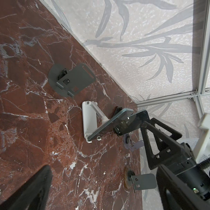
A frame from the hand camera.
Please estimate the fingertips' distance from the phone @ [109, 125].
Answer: 238 millimeters
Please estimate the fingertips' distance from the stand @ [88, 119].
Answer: 291 millimeters
